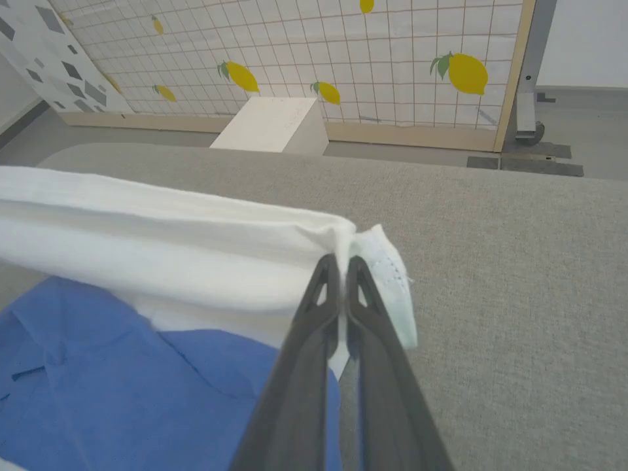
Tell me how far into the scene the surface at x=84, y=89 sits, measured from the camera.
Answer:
128.8 cm
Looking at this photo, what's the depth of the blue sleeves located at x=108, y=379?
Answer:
23.4 cm
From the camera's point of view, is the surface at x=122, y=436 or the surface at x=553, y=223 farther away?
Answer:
The surface at x=553, y=223
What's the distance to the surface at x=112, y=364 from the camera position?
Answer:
24.2 cm
